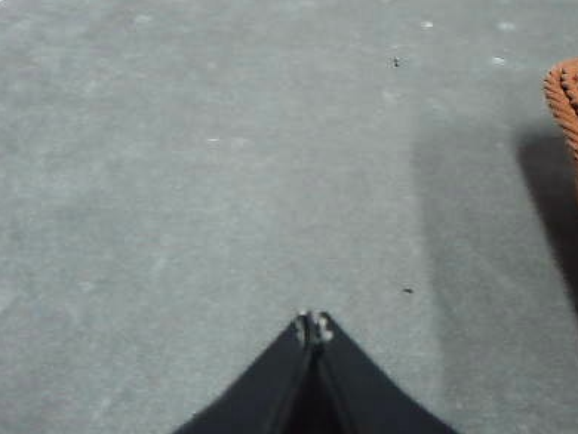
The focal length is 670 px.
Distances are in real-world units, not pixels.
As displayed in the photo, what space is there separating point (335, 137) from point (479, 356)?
18.1cm

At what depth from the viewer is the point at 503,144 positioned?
403 millimetres

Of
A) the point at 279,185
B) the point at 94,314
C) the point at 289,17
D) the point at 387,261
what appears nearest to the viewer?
the point at 94,314

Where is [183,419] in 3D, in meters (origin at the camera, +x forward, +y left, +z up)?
(0.250, 0.038, -0.074)

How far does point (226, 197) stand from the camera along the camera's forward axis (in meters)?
0.361

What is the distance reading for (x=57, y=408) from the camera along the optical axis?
25.5cm

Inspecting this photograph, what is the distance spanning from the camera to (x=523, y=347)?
0.902ft

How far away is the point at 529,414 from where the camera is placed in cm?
24.9

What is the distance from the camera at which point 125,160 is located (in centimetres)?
39.0

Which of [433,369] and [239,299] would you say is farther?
[239,299]

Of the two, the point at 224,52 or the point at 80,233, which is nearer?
the point at 80,233

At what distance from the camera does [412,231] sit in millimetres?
336

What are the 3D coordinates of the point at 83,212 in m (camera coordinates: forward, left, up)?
(0.350, 0.105, 0.002)

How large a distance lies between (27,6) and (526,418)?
1.764ft

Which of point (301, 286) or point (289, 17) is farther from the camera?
point (289, 17)

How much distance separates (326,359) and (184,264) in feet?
0.708

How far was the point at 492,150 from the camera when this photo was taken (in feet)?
1.301

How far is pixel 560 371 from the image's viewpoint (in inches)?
10.41

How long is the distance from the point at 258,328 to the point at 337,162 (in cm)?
13.5

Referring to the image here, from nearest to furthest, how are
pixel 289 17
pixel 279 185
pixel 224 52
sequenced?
pixel 279 185 < pixel 224 52 < pixel 289 17

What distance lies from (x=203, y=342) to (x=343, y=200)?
4.65 inches

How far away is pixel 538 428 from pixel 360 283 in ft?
0.318

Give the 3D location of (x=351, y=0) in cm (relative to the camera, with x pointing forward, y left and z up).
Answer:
(60.4, -5.7, 19.6)
